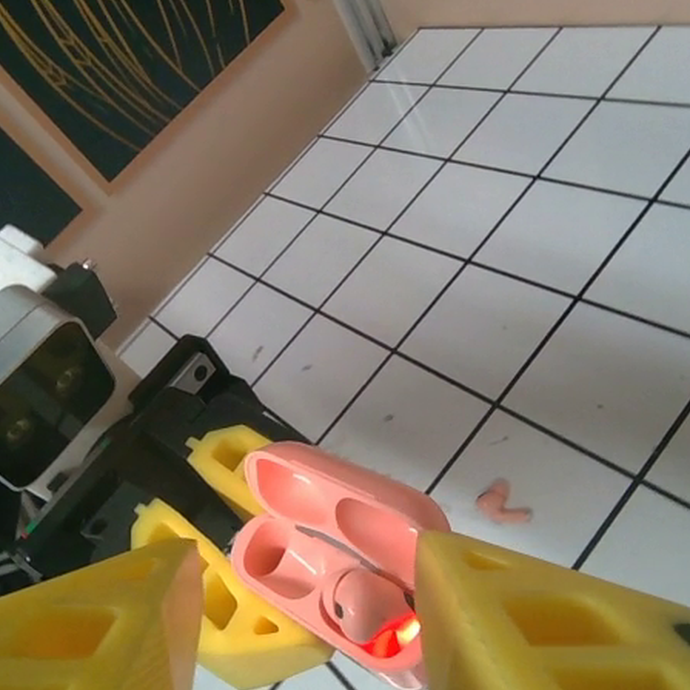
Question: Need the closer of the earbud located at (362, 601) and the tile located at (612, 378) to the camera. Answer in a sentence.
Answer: In the comparison between the earbud located at (362, 601) and the tile located at (612, 378), the closer to the camera is the earbud.

